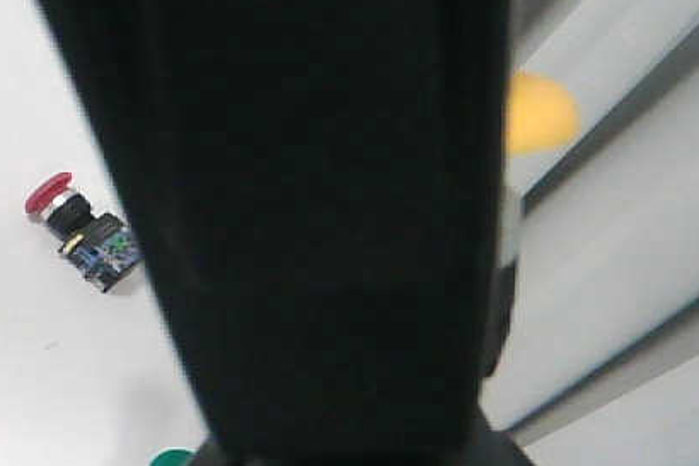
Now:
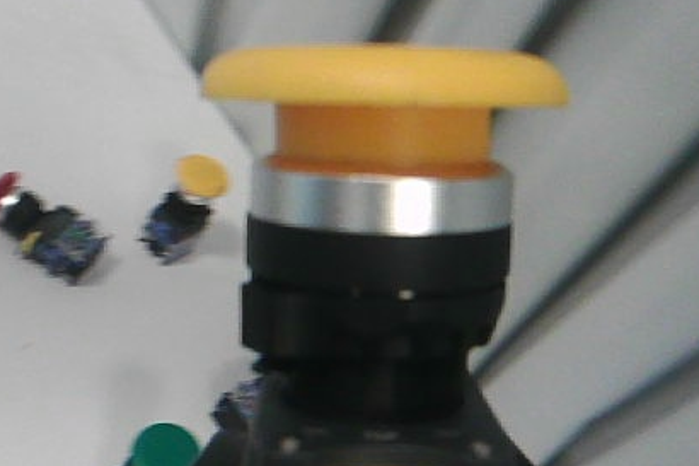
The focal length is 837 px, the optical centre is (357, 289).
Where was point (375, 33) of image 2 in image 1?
hidden
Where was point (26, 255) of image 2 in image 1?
[64, 256]
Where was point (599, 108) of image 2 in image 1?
[650, 211]
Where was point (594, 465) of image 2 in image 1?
out of view
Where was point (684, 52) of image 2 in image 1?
out of view
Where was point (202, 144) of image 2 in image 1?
hidden
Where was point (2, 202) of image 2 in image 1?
[52, 200]
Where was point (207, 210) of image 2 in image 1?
hidden
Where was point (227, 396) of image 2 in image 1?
hidden
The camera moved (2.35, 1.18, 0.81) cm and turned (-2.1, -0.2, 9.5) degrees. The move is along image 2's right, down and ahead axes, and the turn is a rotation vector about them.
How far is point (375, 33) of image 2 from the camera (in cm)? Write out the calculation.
Same point in image 1: hidden, so can't triangulate
Estimated depth: about 60.7 cm
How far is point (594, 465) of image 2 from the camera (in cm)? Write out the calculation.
Same point in image 1: out of view, so can't triangulate
Estimated depth: about 55.2 cm
